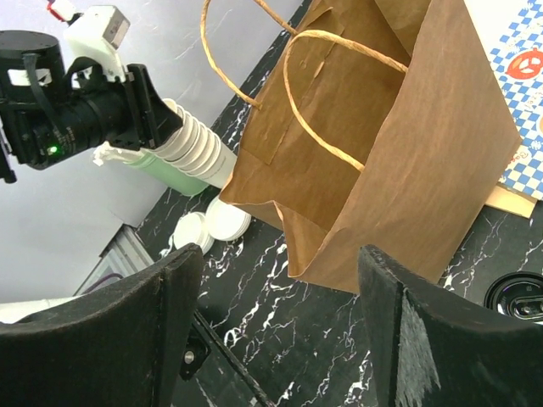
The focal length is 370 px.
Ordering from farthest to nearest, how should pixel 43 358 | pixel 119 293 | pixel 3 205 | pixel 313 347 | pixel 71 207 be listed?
pixel 71 207, pixel 3 205, pixel 313 347, pixel 119 293, pixel 43 358

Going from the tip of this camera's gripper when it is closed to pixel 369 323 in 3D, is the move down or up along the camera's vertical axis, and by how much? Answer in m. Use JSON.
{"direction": "down", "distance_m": 0.022}

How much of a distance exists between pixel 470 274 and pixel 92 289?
0.787m

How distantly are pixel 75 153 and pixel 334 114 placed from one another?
10.73 inches

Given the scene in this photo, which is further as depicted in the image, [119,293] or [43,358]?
[119,293]

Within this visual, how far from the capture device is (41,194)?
0.734 meters

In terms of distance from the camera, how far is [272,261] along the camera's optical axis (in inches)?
24.76

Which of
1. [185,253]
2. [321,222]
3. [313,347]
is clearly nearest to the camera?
[185,253]

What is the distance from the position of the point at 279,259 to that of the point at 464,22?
443 mm

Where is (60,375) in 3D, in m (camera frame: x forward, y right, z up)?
(0.061, -0.034, -0.028)

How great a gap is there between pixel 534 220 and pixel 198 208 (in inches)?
23.11

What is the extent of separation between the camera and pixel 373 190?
249 mm

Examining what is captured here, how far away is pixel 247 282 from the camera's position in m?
0.641

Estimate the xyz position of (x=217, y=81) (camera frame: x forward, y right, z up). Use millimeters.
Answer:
(848, -121, 277)

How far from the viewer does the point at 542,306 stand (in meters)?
0.385

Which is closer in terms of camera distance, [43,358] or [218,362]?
[43,358]

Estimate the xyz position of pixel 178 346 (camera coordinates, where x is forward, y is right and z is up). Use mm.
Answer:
(122, -30, -47)

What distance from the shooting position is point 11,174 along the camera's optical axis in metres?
0.367

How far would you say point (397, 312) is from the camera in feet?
0.302

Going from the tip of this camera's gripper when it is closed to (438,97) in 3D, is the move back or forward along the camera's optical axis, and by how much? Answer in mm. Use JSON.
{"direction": "forward", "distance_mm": 123}

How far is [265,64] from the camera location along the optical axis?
0.837 meters

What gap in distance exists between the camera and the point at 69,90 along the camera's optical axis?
1.209 ft

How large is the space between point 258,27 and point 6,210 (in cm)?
63.3

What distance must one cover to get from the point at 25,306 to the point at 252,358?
1.070 feet

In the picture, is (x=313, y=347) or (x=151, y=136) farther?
(x=313, y=347)

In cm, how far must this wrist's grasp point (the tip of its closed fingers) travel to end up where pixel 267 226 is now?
51.4

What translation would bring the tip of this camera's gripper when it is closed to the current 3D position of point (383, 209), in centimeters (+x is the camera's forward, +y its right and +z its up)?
(11.7, 8.0, 1.4)
